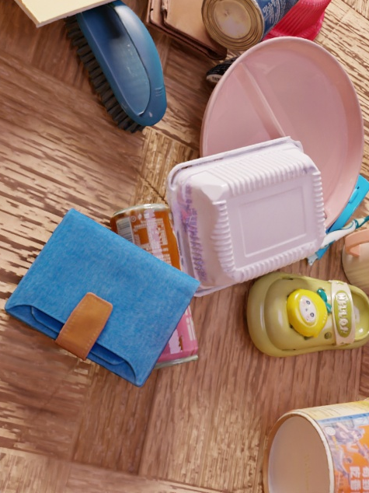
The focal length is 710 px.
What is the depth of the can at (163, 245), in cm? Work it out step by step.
Endpoints: (137, 204), (173, 365)
Physical span ~ 15.1 cm
Span in the image = sqrt((173 - 137)**2 + (365 - 204)**2) = 165 px
Distance = focal length * physical span / span in the image = 710 * 15.1 / 165 = 65.0 cm
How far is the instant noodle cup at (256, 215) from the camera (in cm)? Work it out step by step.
Endpoints: (174, 230), (323, 192)
Physical span ~ 15.5 cm
Span in the image = sqrt((323 - 174)**2 + (230 - 192)**2) = 154 px
Distance = focal length * physical span / span in the image = 710 * 15.5 / 154 = 71.5 cm
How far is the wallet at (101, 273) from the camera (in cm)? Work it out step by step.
Endpoints: (35, 259), (170, 337)
Physical span ~ 13.2 cm
Span in the image = sqrt((170 - 35)**2 + (337 - 259)**2) = 156 px
Distance = focal length * physical span / span in the image = 710 * 13.2 / 156 = 60.1 cm
